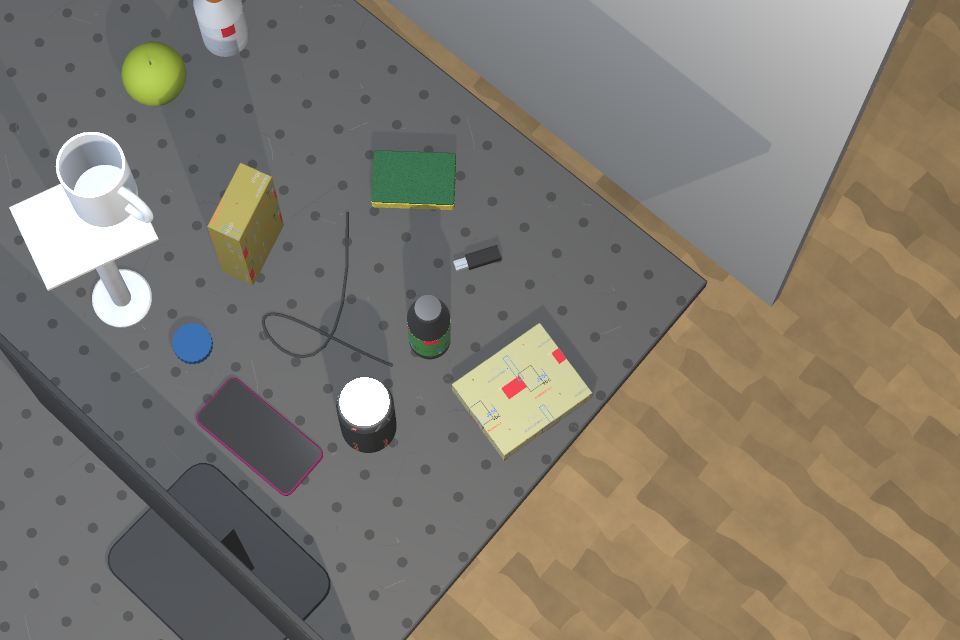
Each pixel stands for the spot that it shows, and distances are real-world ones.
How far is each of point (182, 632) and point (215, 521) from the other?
0.288 meters

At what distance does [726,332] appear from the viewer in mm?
3943

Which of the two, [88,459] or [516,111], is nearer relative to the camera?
[88,459]

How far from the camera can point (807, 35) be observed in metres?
2.984

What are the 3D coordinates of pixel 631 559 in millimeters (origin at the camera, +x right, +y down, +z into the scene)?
(227, 360, 3855)

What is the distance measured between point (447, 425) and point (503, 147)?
34.7 centimetres

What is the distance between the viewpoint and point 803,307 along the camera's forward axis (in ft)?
12.971

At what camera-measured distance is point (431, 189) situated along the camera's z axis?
303.6cm

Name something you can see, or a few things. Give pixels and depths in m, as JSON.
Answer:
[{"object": "box", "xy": [522, 391], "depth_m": 2.970}]

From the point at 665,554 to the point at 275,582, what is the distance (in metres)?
1.055

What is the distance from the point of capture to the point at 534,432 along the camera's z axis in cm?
295.8

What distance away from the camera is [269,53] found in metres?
3.106

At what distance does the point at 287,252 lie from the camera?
3044 millimetres

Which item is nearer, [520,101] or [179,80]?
[179,80]

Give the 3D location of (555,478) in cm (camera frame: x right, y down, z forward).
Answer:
(11.4, 24.0, 388.5)

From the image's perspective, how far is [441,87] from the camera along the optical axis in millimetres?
3096

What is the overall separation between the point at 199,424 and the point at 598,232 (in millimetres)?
523

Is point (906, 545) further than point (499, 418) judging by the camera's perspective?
Yes
